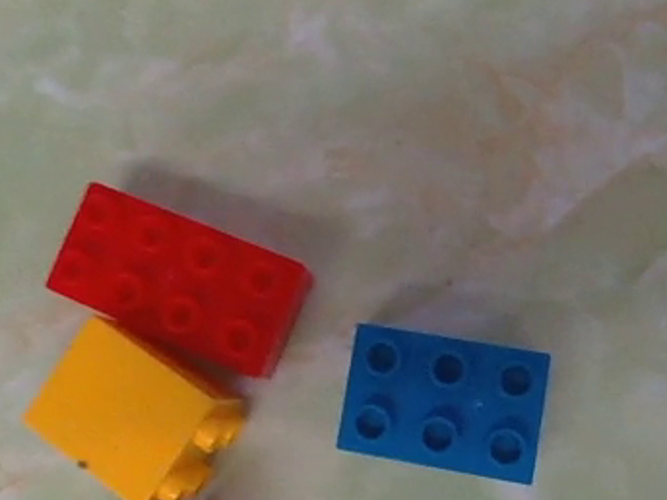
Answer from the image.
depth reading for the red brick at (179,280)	194mm
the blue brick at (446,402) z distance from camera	182mm
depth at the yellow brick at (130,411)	178mm
